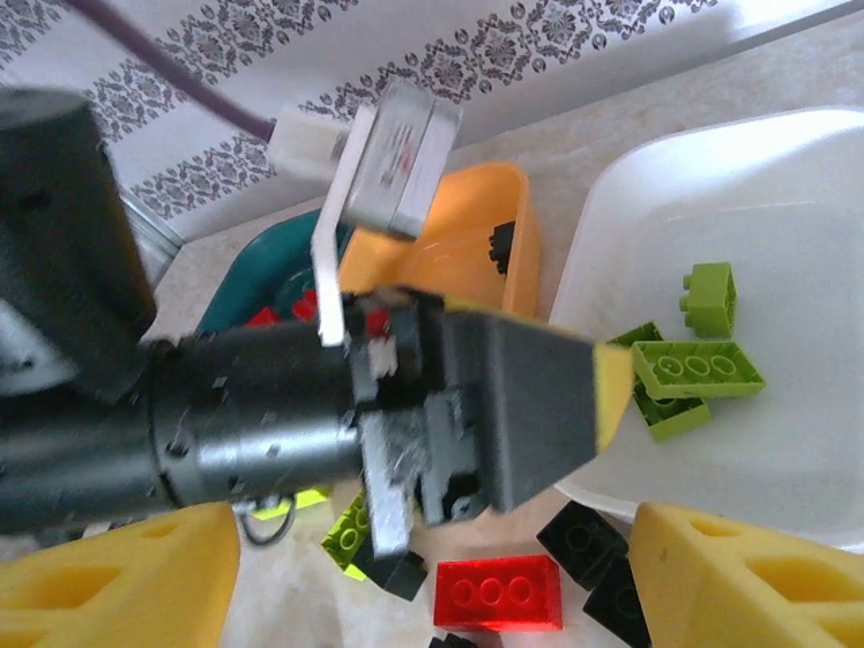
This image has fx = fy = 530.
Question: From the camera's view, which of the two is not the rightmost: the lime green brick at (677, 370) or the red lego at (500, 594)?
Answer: the red lego

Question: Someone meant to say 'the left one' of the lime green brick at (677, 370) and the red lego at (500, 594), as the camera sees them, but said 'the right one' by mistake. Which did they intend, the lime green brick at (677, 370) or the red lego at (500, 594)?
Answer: the red lego

